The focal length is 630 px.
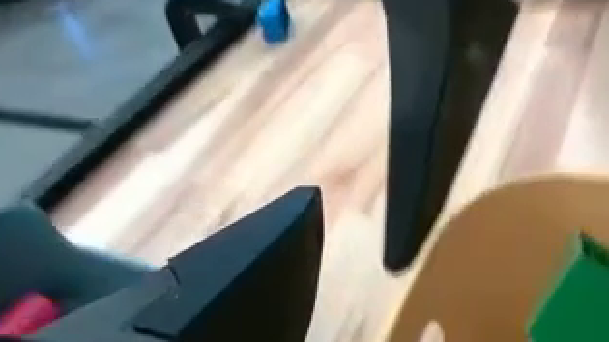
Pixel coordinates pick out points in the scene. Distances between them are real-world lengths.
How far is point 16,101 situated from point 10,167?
0.473 meters

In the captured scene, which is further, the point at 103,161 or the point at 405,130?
the point at 103,161

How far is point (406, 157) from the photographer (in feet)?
0.447

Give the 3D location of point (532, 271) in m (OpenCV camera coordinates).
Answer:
(0.099, 0.045, 0.265)

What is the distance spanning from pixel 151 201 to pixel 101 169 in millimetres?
76

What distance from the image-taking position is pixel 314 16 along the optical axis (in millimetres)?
680

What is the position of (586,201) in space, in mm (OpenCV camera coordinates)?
(114, 13, 239)

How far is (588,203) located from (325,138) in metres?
0.287

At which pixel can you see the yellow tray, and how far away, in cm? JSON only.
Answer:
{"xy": [443, 323], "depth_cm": 24.3}

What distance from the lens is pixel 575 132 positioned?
1.415ft

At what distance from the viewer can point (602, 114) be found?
43.8cm

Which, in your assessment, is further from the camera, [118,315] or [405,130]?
[405,130]

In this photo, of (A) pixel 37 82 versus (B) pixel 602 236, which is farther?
(A) pixel 37 82

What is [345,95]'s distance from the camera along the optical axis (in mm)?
545

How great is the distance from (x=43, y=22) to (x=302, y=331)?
3386mm

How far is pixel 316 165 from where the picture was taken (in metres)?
0.482

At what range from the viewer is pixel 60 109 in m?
2.458

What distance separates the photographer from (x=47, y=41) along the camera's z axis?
300.1 centimetres
